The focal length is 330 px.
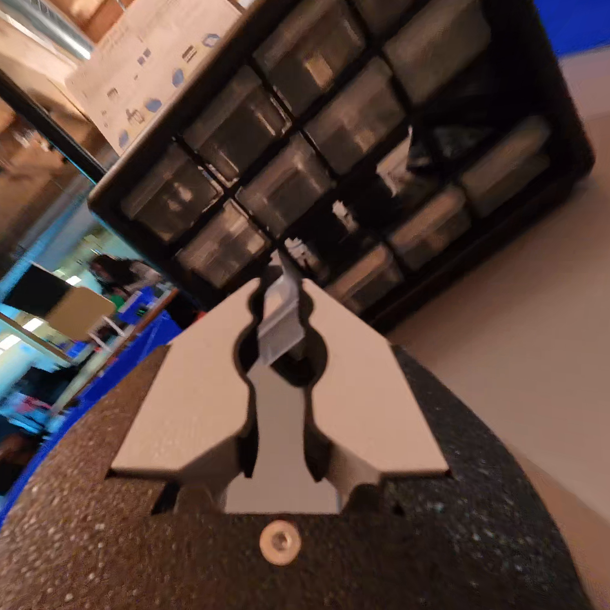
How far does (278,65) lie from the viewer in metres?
0.19

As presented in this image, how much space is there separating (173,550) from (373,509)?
0.03m

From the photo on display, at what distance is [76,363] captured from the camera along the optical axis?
4378mm

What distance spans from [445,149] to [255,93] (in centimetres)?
12.8

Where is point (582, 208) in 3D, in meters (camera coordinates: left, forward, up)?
(-0.175, 0.225, 0.060)

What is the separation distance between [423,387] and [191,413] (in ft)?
0.19

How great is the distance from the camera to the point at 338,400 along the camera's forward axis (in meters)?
0.08

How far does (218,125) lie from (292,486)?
233mm

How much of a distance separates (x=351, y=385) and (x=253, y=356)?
37 millimetres

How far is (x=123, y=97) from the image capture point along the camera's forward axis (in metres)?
0.55

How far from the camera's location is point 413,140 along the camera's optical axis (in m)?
0.22

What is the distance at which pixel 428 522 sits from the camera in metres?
0.06

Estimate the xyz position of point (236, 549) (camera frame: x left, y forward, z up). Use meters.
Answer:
(0.010, 0.047, -0.037)

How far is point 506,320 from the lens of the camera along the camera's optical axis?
20.0 centimetres

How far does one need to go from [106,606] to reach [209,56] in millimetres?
224

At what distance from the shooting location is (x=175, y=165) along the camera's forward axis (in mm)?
200

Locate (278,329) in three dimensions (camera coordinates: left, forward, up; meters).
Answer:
(0.016, 0.184, -0.014)

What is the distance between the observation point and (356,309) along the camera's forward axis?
26.3cm
